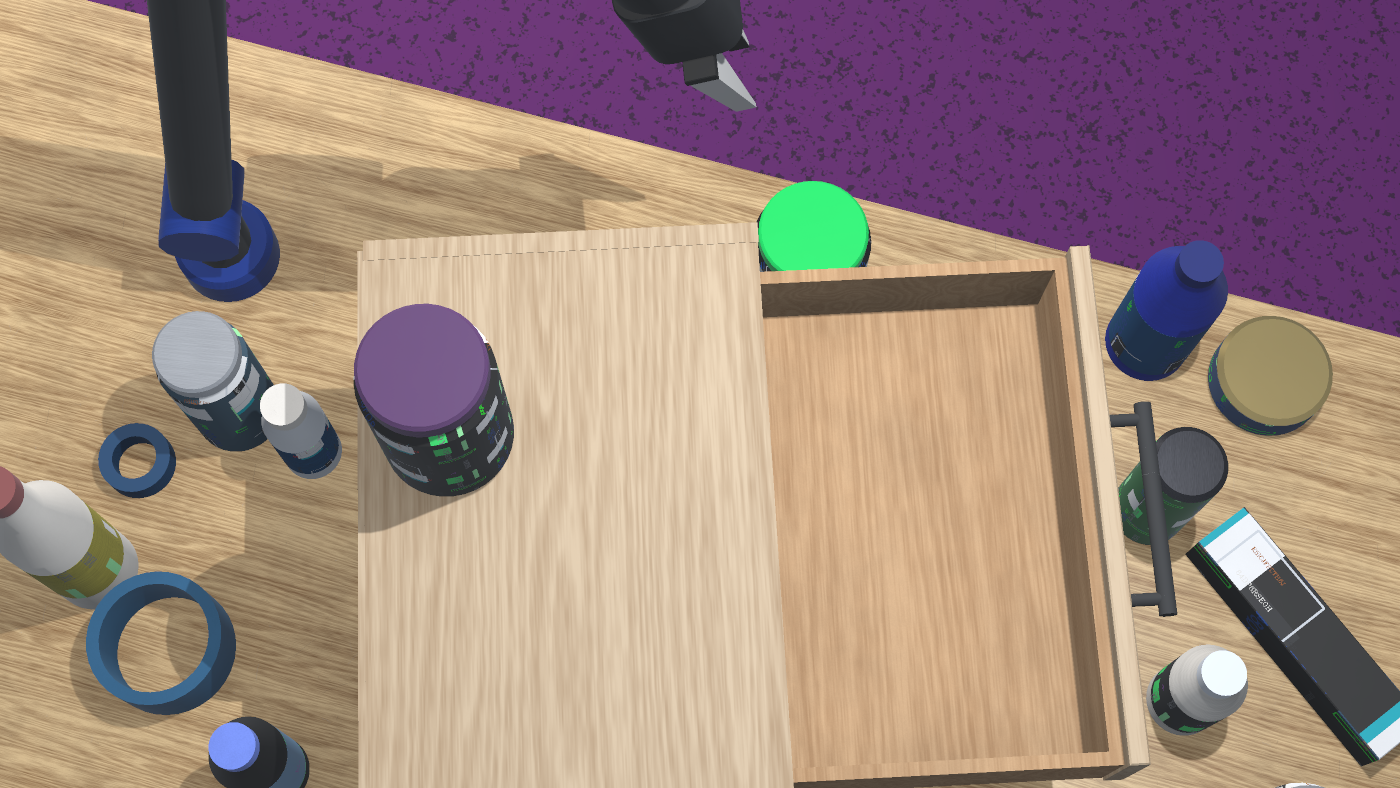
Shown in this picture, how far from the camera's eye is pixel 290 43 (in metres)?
2.459

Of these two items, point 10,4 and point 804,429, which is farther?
point 10,4

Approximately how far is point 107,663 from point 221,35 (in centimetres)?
48.2

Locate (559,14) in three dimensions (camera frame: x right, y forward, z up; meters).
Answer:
(-0.174, 2.473, 0.470)

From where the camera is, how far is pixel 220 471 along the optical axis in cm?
147.0

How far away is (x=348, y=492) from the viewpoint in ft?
4.809

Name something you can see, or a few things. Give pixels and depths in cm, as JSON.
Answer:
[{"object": "can", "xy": [1270, 375], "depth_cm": 146.0}, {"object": "box", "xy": [1301, 636], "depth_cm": 139.8}]

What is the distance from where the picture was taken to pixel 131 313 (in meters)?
1.506

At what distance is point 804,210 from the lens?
142.7 cm

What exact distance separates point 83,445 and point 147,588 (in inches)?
5.46

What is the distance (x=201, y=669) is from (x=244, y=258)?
309mm

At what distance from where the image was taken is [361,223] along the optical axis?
152.9cm

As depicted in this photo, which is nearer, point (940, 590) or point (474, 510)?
point (474, 510)

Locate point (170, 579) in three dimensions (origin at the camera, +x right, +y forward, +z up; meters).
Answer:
(-0.371, 1.397, -0.130)

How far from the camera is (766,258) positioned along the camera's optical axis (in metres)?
1.418

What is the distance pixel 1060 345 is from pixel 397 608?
433 millimetres

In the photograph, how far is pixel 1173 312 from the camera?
1.375 m

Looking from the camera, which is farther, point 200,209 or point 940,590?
point 200,209
